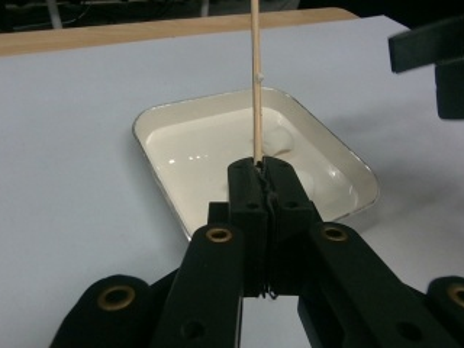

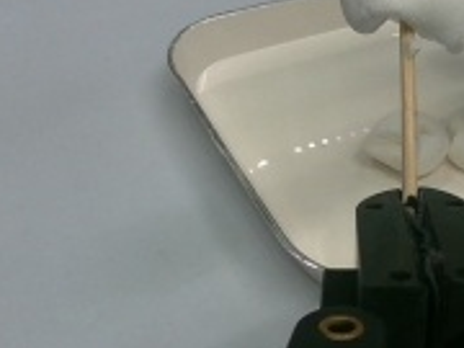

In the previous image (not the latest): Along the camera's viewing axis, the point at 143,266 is 18.3 centimetres out.
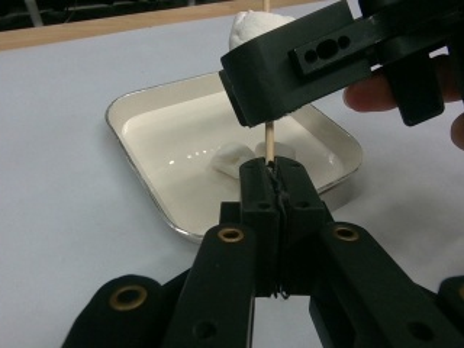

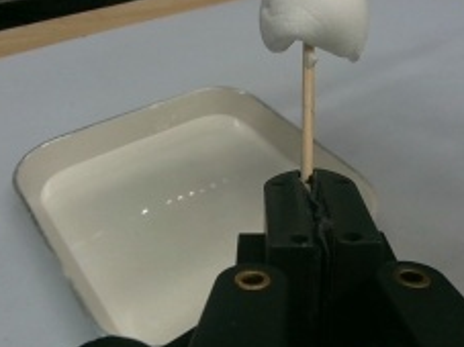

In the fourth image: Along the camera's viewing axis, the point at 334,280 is 7.7 centimetres out.
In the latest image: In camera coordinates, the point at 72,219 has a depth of 23.7 centimetres.
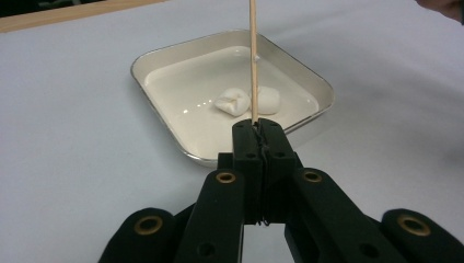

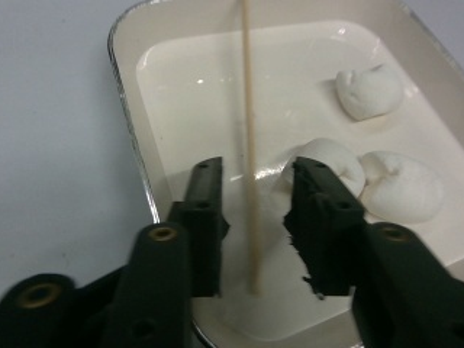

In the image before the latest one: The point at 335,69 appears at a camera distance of 27.1 centimetres.
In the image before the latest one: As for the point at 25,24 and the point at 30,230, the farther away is the point at 25,24.
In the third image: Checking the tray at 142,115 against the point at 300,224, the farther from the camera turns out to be the tray at 142,115.
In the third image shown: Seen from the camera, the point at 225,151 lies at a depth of 23.3 centimetres.
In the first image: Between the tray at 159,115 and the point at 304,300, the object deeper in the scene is the tray at 159,115.
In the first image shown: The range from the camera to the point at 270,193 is 8.7 centimetres.
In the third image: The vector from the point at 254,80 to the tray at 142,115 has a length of 18.6 centimetres.
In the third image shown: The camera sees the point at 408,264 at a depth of 18.5 centimetres.
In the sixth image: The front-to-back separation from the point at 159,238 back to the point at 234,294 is 3.9 centimetres.
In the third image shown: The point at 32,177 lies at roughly 21.0 centimetres from the camera.
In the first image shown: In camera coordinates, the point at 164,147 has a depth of 25.0 centimetres.
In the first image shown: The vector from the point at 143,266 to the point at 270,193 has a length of 12.4 centimetres.
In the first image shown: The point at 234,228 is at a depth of 7.5 centimetres.
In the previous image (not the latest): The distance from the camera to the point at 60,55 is 26.1 centimetres.
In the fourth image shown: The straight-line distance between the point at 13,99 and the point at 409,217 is 27.7 centimetres.
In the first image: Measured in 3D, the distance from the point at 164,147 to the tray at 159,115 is 2.9 centimetres.
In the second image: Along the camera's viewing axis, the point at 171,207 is 20.4 centimetres out.
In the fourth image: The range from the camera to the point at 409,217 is 24.0 centimetres.
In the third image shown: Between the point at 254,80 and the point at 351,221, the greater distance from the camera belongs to the point at 351,221.
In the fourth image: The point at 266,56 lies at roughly 37.7 centimetres from the camera.
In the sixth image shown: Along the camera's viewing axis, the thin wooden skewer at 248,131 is 13.5 centimetres out.
